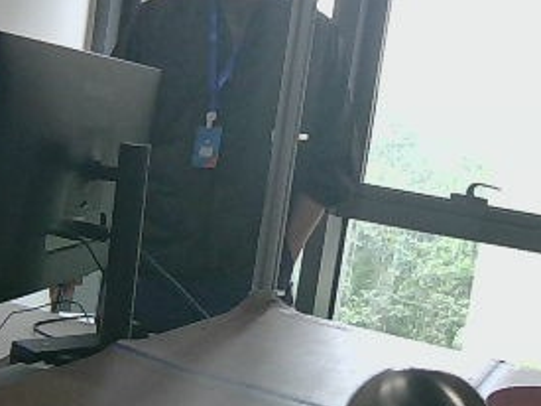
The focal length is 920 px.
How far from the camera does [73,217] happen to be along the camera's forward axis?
126.8 cm

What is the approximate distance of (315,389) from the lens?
1049mm

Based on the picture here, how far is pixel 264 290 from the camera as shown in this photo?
1.430 metres

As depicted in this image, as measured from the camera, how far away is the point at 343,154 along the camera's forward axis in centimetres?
199.9

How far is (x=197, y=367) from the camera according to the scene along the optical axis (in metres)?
1.069

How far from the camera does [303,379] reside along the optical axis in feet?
3.538

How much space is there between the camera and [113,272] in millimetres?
1281

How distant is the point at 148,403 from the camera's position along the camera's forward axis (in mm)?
933

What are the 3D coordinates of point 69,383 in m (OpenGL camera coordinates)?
(-0.203, -0.184, -0.958)

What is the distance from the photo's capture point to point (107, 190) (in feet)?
4.435
